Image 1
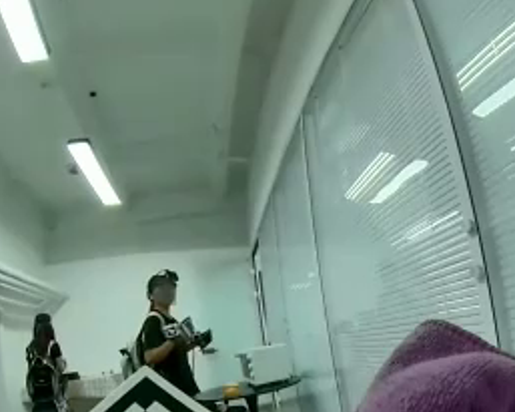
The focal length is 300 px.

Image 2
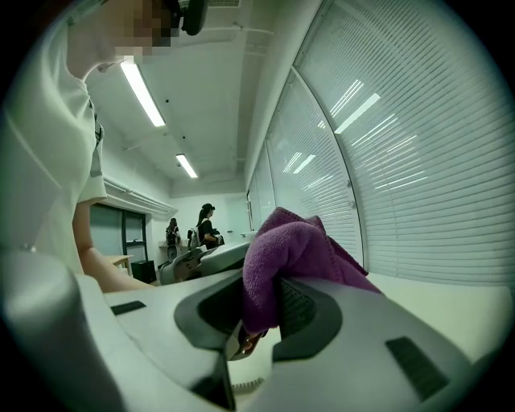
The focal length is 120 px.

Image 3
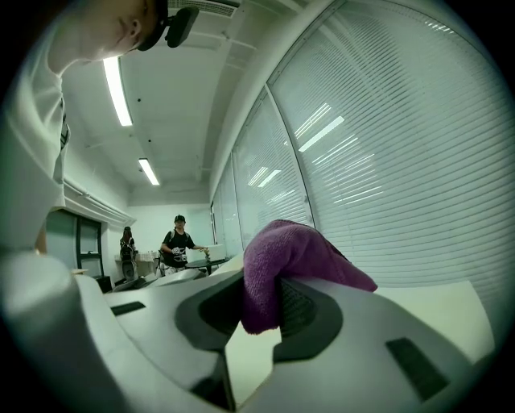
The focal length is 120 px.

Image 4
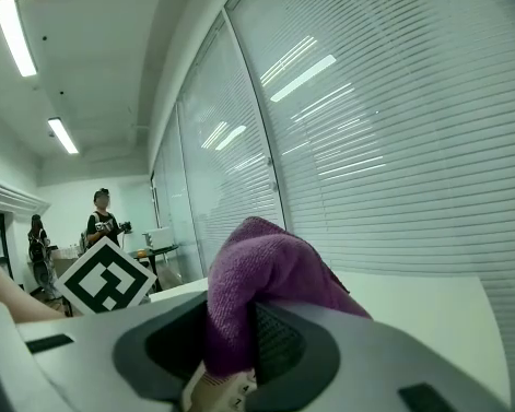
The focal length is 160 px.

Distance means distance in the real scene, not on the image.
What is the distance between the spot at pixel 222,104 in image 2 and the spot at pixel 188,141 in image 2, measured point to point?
147 cm
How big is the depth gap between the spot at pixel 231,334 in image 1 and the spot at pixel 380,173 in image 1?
348 cm
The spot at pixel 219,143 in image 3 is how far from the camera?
274 cm
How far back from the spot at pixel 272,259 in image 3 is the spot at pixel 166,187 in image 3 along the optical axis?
388 cm
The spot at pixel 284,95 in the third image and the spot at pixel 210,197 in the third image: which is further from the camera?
the spot at pixel 210,197 in the third image
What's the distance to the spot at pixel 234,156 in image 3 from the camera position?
178 cm
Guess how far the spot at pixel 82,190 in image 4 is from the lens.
277 cm
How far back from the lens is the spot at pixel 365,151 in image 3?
36 cm
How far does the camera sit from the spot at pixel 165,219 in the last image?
286 cm
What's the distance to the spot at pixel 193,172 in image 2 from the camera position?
338 cm
